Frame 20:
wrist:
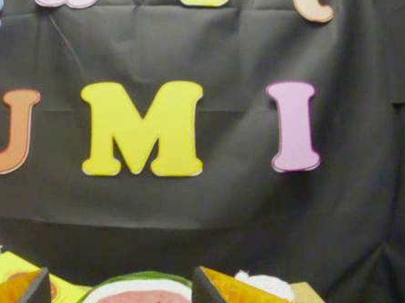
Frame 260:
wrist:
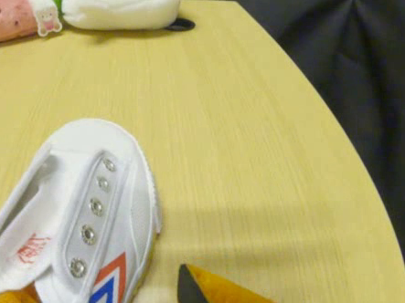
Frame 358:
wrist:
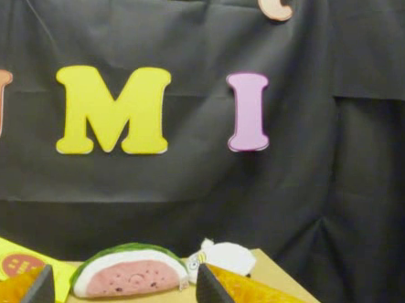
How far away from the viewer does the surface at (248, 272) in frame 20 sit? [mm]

876 millimetres

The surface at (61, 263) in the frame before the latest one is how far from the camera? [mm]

100 millimetres

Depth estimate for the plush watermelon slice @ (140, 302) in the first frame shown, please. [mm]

525 millimetres

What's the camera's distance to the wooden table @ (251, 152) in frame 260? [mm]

246 millimetres

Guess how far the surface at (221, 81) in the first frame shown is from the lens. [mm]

861 millimetres

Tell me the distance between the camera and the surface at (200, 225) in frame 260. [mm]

191 millimetres

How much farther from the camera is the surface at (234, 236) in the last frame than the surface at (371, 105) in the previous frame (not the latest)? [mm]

422 millimetres

